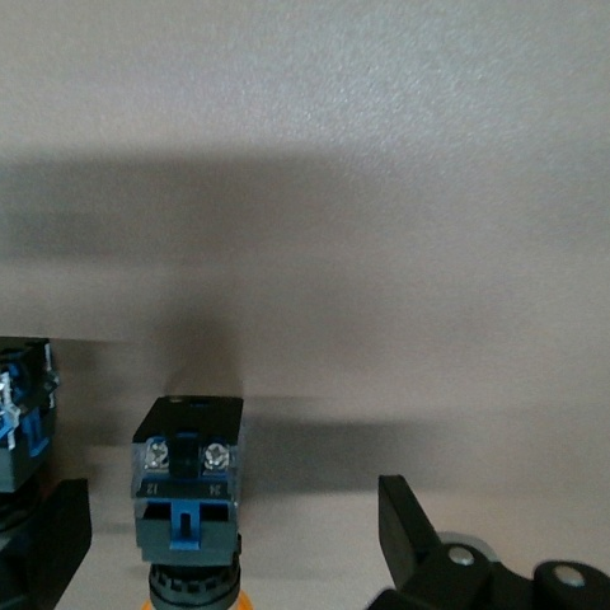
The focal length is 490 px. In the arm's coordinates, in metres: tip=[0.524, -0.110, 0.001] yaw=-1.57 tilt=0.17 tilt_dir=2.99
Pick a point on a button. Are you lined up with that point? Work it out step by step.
Button: pixel (187, 491)
Going straight down, the gripper lands at: (233, 486)
Gap right in the picture: about -0.011 m
Gap up in the picture: about 0.015 m
Picture right, in the arm's axes = (cos(yaw), sin(yaw)) = (cos(-1.57), sin(-1.57)) = (0.001, -1.000)
Picture up, in the arm's axes = (-sin(yaw), cos(yaw)) = (1.000, 0.001)
Move = gap right * picture right + gap up * picture up = -0.011 * (0.001, -1.000) + 0.015 * (1.000, 0.001) = (0.015, 0.011) m
New position = tip + move = (0.524, -0.110) + (0.015, 0.011) = (0.539, -0.099) m
Length of the move = sqrt(0.015^2 + 0.011^2) = 0.019 m
Lined up (within 0.02 m)? 0.019 < 0.02, so yes
